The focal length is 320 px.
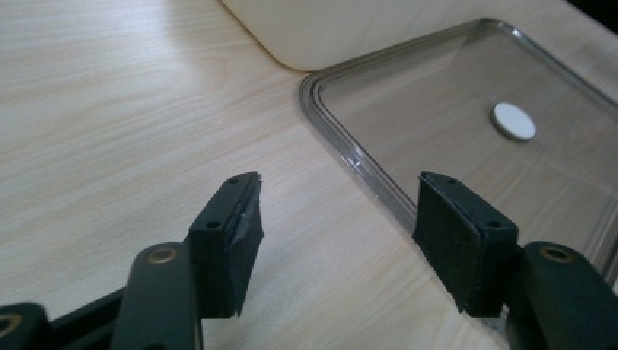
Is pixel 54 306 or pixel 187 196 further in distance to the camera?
pixel 187 196

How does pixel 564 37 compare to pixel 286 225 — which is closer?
pixel 286 225

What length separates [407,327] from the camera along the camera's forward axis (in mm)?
141

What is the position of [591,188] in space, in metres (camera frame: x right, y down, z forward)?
(0.214, 0.010, 0.238)

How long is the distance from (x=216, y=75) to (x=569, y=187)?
26.0 cm

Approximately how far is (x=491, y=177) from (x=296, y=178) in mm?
137

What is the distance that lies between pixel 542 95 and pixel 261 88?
0.899 feet

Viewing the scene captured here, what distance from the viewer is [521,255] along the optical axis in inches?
2.67

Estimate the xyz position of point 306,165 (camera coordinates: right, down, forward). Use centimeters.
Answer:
(-0.1, -0.5, 17.2)

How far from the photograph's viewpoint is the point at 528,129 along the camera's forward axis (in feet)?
0.803

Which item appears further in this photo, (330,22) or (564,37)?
(564,37)

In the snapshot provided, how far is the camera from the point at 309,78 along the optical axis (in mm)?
209

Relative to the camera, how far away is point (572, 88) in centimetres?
32.8

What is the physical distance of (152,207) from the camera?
0.449 feet

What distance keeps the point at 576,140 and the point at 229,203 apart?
317 mm

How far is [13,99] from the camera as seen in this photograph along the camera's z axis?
0.476 feet

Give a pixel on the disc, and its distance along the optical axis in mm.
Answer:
[512,121], 244 mm

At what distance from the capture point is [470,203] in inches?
3.16
